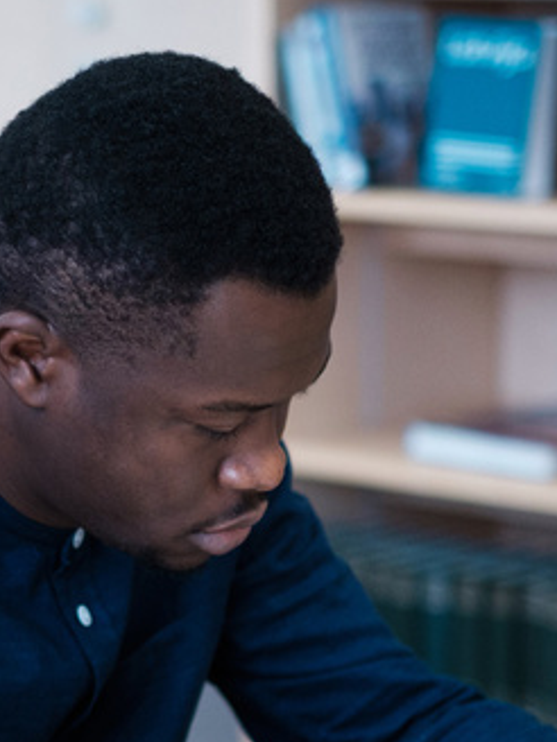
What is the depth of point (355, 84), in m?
3.004
